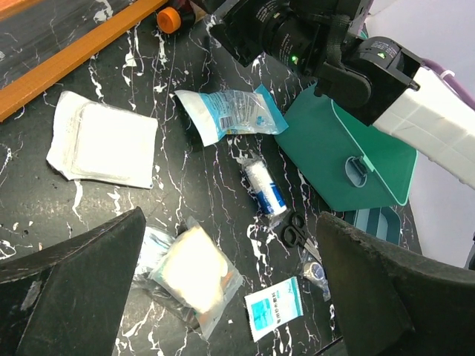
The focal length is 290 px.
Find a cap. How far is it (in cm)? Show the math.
Pixel: (168, 18)
Edge pixels: (158, 25), (179, 15)
Size in pixels = √((179 - 158)² + (25 - 15)²) = 23 px
Physical size ≈ 3.0 cm
Depth = focal length · physical size / size in pixels = 290 · 3.0 / 23 = 37.8 cm
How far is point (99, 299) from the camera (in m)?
0.100
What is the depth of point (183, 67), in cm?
41.5
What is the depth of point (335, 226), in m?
0.121
